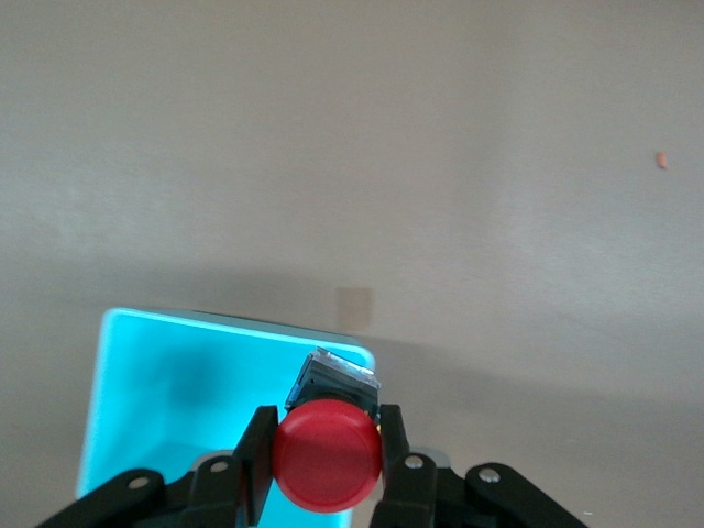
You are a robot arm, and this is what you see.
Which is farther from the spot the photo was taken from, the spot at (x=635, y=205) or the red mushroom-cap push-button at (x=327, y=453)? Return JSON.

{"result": "spot at (x=635, y=205)"}

